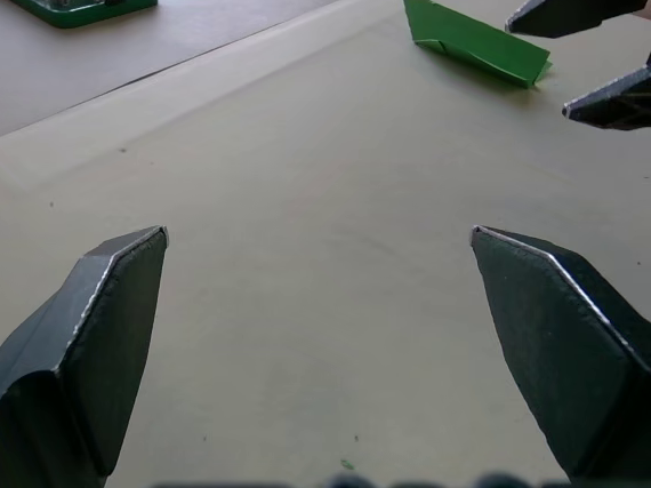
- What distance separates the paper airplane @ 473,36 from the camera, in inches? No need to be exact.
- The camera is 14 in from the paper airplane @ 473,36.
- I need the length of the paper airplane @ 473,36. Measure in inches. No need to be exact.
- Roughly 5 in at its longest.
